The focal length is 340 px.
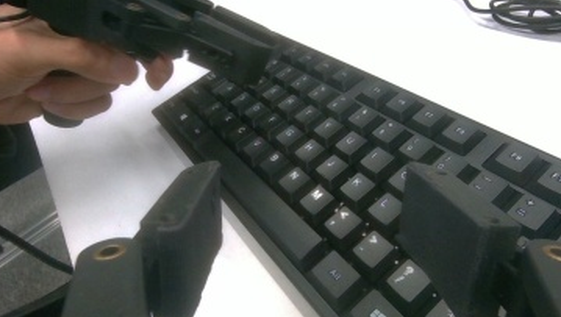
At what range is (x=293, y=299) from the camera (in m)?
0.158

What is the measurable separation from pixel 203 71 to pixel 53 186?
15.7cm

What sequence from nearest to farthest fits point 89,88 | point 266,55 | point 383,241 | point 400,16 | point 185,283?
point 185,283, point 383,241, point 266,55, point 89,88, point 400,16

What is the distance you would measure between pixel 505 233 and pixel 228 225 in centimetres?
15.3

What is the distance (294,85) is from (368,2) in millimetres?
160

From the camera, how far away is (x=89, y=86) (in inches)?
8.12

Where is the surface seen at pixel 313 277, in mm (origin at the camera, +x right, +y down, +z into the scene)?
(14, 51, 145)

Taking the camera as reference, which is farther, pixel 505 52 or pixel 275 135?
pixel 505 52

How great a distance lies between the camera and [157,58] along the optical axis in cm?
17.8

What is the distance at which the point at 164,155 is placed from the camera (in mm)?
251

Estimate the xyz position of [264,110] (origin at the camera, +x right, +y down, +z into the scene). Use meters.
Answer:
(-0.010, -0.032, 0.225)

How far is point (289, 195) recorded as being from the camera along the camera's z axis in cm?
17.6

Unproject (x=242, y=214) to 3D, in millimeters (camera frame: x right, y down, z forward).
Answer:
(-20, 30, 181)

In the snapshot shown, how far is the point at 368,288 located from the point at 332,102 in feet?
0.373

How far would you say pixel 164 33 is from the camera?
0.510ft

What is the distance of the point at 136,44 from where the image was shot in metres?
0.161

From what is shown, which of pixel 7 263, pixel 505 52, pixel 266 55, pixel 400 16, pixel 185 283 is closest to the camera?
pixel 185 283

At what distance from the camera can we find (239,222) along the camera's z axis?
0.195 metres

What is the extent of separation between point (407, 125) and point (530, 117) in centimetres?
7.3

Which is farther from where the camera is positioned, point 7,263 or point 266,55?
point 7,263

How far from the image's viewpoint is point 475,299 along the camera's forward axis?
6.7 cm

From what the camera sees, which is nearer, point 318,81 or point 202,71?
point 318,81

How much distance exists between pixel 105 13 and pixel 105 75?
5.0cm
